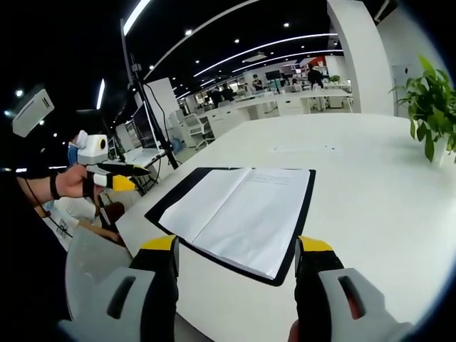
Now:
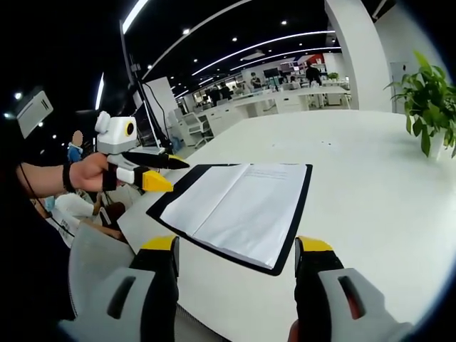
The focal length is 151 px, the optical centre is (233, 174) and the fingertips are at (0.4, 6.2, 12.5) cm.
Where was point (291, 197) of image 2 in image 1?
[294, 203]
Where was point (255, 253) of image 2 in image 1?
[256, 263]
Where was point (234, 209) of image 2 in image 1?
[235, 216]
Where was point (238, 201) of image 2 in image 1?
[239, 207]
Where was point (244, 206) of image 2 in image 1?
[245, 213]
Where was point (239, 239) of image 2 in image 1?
[240, 248]
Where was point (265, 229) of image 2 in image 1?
[267, 239]
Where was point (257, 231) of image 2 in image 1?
[258, 240]
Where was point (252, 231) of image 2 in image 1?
[253, 240]
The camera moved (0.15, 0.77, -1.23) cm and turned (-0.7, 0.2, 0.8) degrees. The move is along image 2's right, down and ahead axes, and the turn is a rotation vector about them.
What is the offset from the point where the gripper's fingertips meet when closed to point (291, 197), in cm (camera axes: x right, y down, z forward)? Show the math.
Match in image 1: (294, 203)
Lens distortion: small
With the camera's turn undone = (294, 203) rotated by (0.7, -0.2, -0.8) degrees = (294, 200)
Parallax in x = 294 - 291 = 3 px, too small to triangulate
Estimated depth: about 31.4 cm
Right of the camera: about 12.8 cm
Down from the camera: about 5.0 cm
Offset = (right, down, depth) - fingertips = (12.8, 5.0, 31.4) - (0.4, 6.2, 12.5) = (12.4, -1.2, 18.9) cm
Between the fingers? no
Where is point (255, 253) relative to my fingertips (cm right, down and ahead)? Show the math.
Match in image 1: (256, 263)
Lens distortion: too large to triangulate
Estimated depth: about 22.0 cm
Right of the camera: about 3.5 cm
Down from the camera: about 12.8 cm
Offset = (right, down, depth) - fingertips = (3.5, 12.8, 22.0) - (0.4, 6.2, 12.5) = (3.1, 6.6, 9.5) cm
Between the fingers? no
